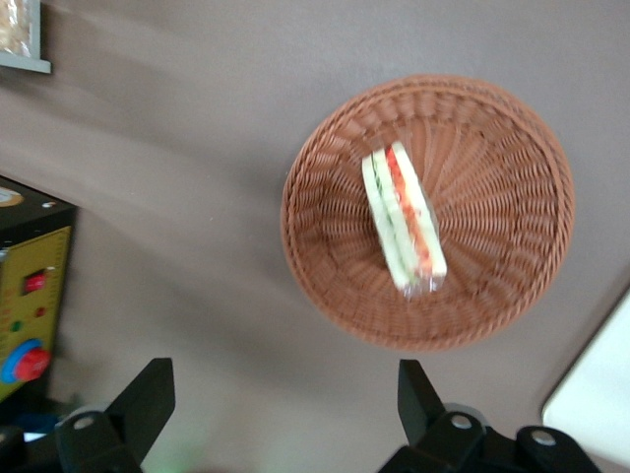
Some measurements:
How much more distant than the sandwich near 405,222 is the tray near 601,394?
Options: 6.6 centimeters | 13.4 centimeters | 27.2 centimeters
13.4 centimeters
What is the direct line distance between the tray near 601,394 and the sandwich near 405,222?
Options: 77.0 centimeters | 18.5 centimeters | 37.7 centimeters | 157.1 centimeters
37.7 centimeters
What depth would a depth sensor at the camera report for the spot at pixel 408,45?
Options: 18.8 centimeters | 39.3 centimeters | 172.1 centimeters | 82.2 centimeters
39.3 centimeters
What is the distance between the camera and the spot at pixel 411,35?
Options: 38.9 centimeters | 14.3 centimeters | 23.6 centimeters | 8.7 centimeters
38.9 centimeters
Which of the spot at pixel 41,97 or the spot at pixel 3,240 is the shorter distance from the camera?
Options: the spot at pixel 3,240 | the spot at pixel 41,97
the spot at pixel 3,240
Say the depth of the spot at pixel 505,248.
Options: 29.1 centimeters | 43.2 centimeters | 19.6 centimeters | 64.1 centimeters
43.2 centimeters
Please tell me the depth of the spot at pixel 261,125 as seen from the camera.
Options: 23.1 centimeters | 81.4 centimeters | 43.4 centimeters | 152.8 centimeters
43.4 centimeters
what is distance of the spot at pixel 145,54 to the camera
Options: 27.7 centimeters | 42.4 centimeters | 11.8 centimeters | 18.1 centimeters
42.4 centimeters
